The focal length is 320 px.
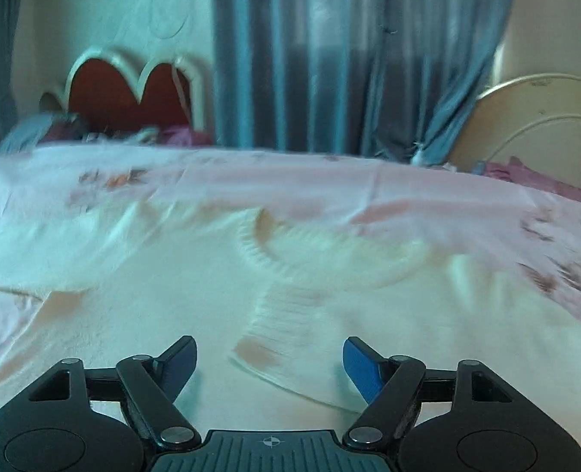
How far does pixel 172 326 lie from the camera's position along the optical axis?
0.195 metres

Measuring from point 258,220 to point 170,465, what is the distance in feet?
0.900

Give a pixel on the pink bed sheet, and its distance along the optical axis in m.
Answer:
[401,191], 0.371 m

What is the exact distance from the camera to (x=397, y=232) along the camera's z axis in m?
0.302

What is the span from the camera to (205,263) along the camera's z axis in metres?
0.253

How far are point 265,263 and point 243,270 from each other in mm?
20

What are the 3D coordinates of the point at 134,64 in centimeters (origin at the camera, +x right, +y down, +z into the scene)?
(-88.6, -103.2, 152.3)

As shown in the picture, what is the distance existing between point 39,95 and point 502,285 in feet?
9.117

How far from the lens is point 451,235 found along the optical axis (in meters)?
0.304

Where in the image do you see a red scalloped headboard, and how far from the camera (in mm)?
(127, 90), 1572 mm

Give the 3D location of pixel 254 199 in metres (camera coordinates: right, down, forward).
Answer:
(-0.039, -0.040, 0.347)

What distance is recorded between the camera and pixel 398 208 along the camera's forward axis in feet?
1.116

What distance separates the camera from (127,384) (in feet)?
0.229

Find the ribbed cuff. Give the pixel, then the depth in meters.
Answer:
(281, 325), 0.200 meters

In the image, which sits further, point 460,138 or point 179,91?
point 179,91

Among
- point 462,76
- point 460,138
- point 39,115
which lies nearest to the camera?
point 462,76

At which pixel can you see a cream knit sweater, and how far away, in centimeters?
(358, 312), 21.1 centimeters

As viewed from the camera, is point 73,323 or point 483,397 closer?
point 483,397

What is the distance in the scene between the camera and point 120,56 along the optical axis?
1.490 m

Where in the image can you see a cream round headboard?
(551,118)

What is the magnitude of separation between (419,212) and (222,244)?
0.698ft

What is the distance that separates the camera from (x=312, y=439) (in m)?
0.054
